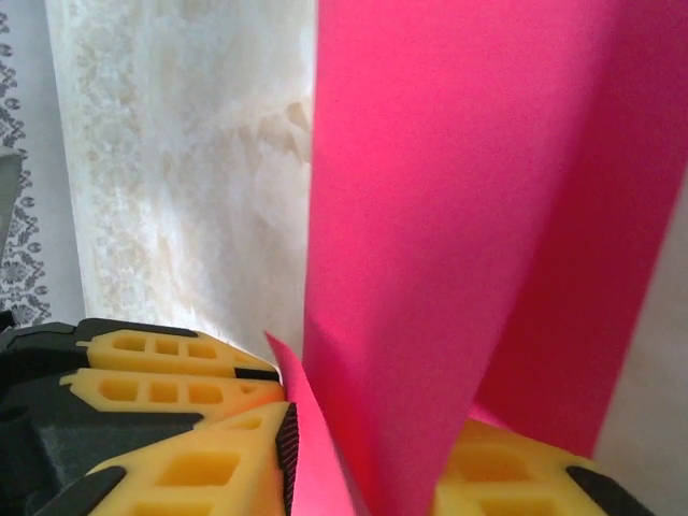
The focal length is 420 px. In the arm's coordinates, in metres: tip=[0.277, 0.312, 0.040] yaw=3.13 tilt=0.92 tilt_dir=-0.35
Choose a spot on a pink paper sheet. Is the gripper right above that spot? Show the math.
Pink paper sheet: pixel (469, 115)
Where the gripper would land: (373, 410)
Gap right in the picture ≈ 0.014 m
Gap up in the picture ≈ 0.065 m
Picture right, in the arm's axes = (cos(yaw), sin(yaw)) = (cos(3.13), sin(3.13)) = (-1.000, 0.012)
Picture up, in the arm's axes = (-sin(yaw), cos(yaw)) = (-0.012, -1.000)
Move = gap right × picture right + gap up × picture up = 0.014 × (-1.000, 0.012) + 0.065 × (-0.012, -1.000) = (-0.015, -0.065) m
New position = tip + move = (0.277, 0.312) + (-0.015, -0.065) = (0.262, 0.247) m
Distance to move = √((-0.015)² + (-0.065)²) = 0.067 m
Lined up (within 0.02 m)? 0.067 ≥ 0.02, so no
